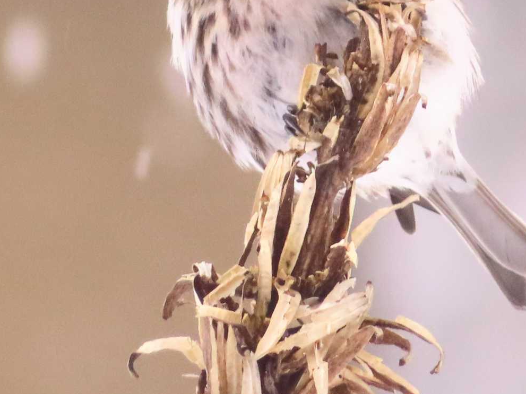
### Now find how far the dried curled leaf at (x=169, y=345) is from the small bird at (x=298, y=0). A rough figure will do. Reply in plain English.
About 9 centimetres, straight-line.

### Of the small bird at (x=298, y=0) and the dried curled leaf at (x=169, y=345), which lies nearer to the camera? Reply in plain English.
The nearer one is the dried curled leaf.

